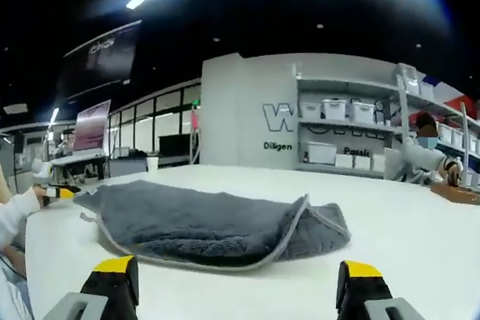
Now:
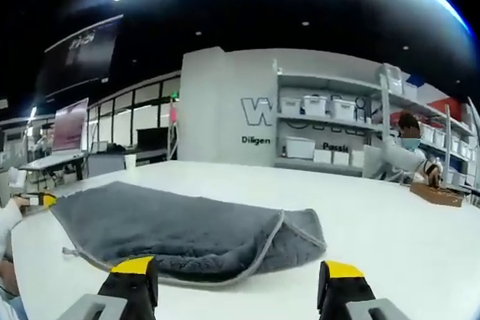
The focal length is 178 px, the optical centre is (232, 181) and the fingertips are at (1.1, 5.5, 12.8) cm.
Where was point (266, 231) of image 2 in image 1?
[291, 214]
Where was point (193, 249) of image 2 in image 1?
[215, 233]
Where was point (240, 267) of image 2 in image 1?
[265, 250]
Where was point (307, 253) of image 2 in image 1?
[332, 241]
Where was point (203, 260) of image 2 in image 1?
[225, 243]
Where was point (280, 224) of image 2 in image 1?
[303, 209]
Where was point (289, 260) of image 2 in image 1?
[314, 246]
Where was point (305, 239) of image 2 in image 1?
[329, 227]
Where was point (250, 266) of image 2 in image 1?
[274, 250]
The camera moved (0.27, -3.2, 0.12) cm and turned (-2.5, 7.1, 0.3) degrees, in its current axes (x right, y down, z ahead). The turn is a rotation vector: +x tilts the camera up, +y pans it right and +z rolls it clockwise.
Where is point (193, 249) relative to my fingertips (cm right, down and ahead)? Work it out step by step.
Match in image 1: (215, 233)
Lens distortion: too large to triangulate
Depth ≈ 23.4 cm
Right of the camera ≈ -5.4 cm
Down from the camera ≈ 9.6 cm
Offset = (right, down, depth) − fingertips = (-5.4, 9.6, 23.4) − (1.1, 5.5, 12.8) = (-6.5, 4.1, 10.6) cm
If I closed now, would that point be between the fingertips? no
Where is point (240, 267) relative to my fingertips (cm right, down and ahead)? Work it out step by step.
Match in image 1: (265, 250)
Lens distortion: too large to triangulate
Depth ≈ 19.1 cm
Right of the camera ≈ 1.0 cm
Down from the camera ≈ 10.2 cm
Offset = (right, down, depth) − fingertips = (1.0, 10.2, 19.1) − (1.1, 5.5, 12.8) = (-0.1, 4.7, 6.3) cm
If I closed now, would that point be between the fingertips? no
